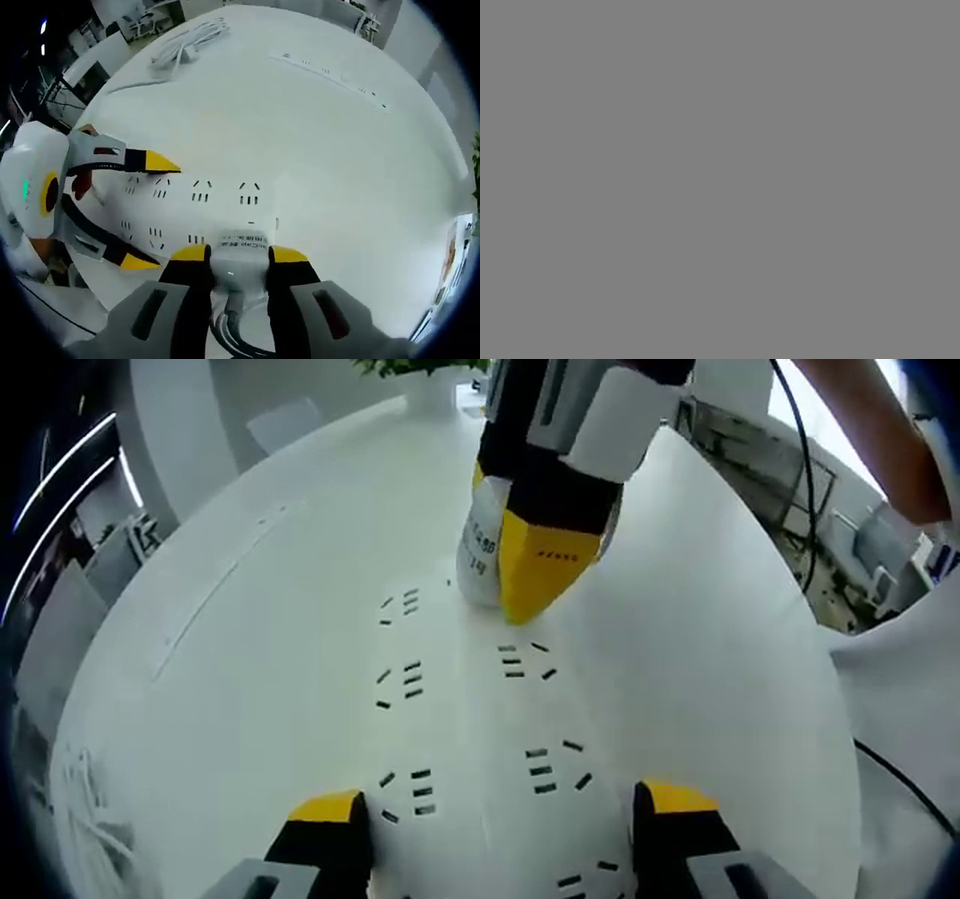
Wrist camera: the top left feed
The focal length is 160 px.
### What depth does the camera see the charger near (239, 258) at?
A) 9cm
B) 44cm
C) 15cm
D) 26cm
A

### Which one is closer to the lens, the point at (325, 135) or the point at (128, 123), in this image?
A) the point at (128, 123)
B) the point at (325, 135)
B

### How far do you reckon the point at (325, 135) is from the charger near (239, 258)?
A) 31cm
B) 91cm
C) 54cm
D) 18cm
D

